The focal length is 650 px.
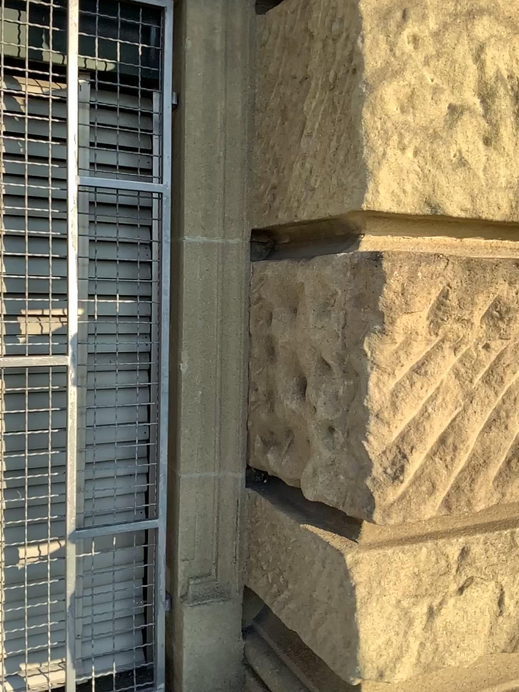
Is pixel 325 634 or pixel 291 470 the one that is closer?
pixel 325 634

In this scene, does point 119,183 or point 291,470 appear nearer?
point 291,470

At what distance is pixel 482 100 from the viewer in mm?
1111

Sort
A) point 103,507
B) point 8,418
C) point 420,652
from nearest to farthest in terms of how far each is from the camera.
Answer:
1. point 420,652
2. point 8,418
3. point 103,507

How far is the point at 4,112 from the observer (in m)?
1.31

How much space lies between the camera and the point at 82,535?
1486 millimetres

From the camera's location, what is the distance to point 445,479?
3.62ft

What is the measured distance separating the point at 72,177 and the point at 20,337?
13.9 inches

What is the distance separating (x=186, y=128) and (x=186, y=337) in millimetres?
449

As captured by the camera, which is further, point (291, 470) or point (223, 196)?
point (223, 196)

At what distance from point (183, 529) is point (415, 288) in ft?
2.52

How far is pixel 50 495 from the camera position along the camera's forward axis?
4.76ft

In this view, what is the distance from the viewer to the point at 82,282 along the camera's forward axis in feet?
4.45

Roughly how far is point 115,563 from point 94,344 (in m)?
0.52

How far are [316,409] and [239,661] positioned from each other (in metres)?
0.66

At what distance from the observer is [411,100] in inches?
41.2

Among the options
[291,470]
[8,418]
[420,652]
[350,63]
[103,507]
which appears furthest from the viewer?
[103,507]

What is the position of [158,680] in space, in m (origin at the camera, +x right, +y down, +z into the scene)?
(-0.22, 0.74, 1.48)

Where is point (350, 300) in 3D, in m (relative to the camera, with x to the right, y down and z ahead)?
(0.15, -0.07, 1.08)

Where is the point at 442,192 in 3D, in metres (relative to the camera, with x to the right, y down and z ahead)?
(0.31, -0.26, 1.08)

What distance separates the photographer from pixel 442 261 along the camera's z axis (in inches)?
41.6

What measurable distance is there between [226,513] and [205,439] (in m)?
0.17

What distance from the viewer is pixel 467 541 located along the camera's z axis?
1181 mm
